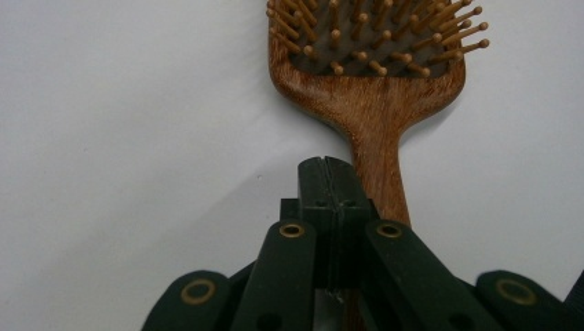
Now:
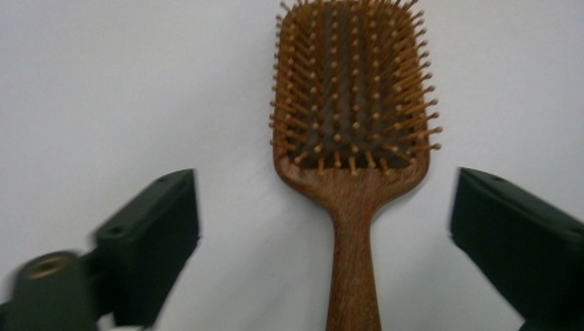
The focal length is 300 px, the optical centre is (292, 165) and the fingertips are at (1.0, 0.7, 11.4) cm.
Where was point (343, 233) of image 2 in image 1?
[367, 153]
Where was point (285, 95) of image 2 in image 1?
out of view
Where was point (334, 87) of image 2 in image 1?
out of view
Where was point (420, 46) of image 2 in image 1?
out of view
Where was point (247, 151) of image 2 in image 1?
[232, 68]
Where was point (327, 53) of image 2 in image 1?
out of view
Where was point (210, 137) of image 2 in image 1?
[183, 51]
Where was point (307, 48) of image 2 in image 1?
out of view
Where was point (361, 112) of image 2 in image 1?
[384, 6]
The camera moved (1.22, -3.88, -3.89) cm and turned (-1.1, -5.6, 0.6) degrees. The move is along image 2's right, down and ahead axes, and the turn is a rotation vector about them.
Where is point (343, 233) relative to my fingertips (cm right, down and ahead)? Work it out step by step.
Same point in image 1: (367, 153)
Lens distortion: small
With the camera's turn undone = (367, 153) rotated by (1.1, 5.6, -0.6) degrees = (399, 146)
Shift in y = 146 - 233 = -87 px
Pixels from centre = 146 - 165 = -19 px
Depth = (focal length * move down - pixels from centre * move ahead) / shift = (300 * (-3.88) - (-19) * (-3.89)) / (-87) = (-1164 - 73.91) / (-87) = -1237.91 / (-87) = 14.2 cm
Right of the camera = (x - centre x) * depth / focal length = (343 - 292) * 14.2 / 300 = 2.4 cm
Down from the camera = (y - centre y) * depth / focal length = (233 - 165) * 14.2 / 300 = 3.2 cm
Offset = (right, down, depth) - fingertips = (2.4, 3.2, 14.2) - (1.0, 0.7, 11.4) = (1.4, 2.5, 2.8) cm
Between the fingers? no
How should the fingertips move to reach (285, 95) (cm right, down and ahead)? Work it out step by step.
Same point in image 1: out of view, so can't triangulate
Depth ~ 15.9 cm
Right of the camera = (x - centre x) * depth / focal length = (285 - 292) * 15.9 / 300 = -0.4 cm
Down from the camera = (y - centre y) * depth / focal length = (95 - 165) * 15.9 / 300 = -3.7 cm
Offset = (right, down, depth) - fingertips = (-0.4, -3.7, 15.9) - (1.0, 0.7, 11.4) = (-1.4, -4.4, 4.5) cm
Between the fingers? no
